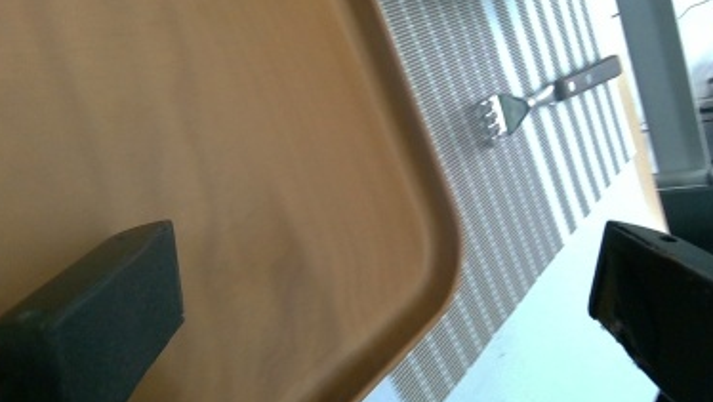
The mat at pixel (504, 218) farther than the spot at pixel (210, 166) by (cm)? Write "NOT_FOUND" for anything that's not in the picture. 9.8 centimeters
What's the camera depth reading for the fork (cm)? Write "NOT_FOUND" for anything that's not in the picture. 24.5 centimeters
Please determine whether the spot at pixel (42, 220) is closer to the camera than the spot at pixel (677, 61). yes
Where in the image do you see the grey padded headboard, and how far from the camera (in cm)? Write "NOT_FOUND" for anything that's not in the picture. NOT_FOUND
